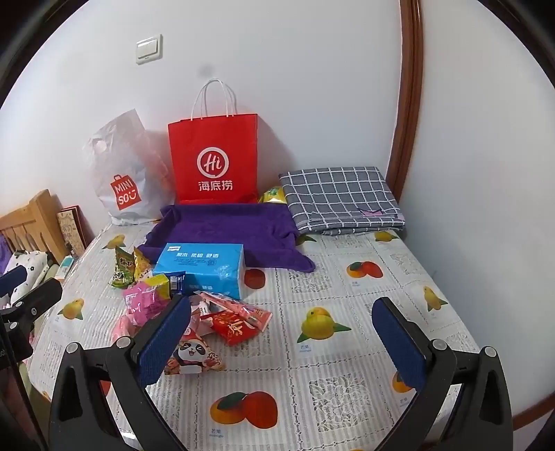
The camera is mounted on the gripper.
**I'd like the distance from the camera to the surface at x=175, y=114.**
Its depth is about 49.4 centimetres.

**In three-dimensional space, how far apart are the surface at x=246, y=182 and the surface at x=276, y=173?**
~14.1 centimetres

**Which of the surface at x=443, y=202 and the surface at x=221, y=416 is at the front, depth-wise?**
The nearer one is the surface at x=221, y=416.

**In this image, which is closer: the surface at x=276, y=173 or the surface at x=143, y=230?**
Closer: the surface at x=143, y=230

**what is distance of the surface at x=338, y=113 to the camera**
That's 55.5 centimetres.

